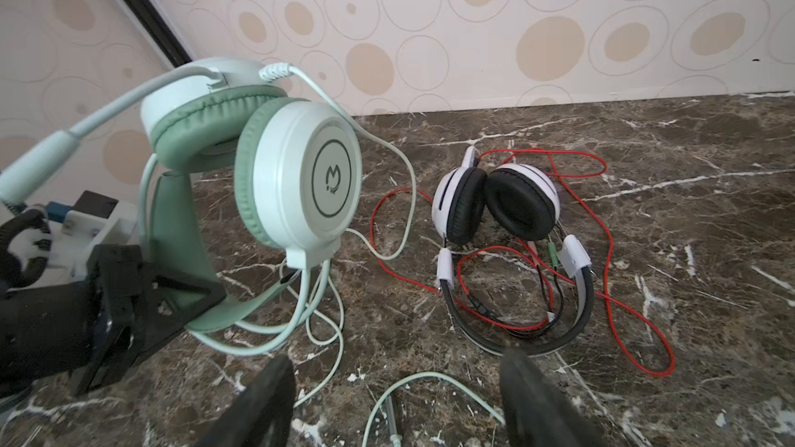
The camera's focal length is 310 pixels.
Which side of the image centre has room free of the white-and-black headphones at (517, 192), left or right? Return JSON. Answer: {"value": "left"}
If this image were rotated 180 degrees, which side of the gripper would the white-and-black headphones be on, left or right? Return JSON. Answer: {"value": "left"}
